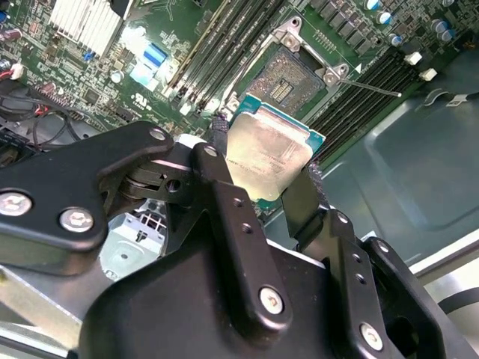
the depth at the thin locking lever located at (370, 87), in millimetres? Approximately 254 mm.
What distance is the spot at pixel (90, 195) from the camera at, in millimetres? 69 mm or so.
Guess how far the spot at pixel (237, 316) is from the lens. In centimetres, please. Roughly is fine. It's 6 cm away.
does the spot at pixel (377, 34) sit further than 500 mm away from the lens No
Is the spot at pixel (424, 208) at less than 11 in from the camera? Yes
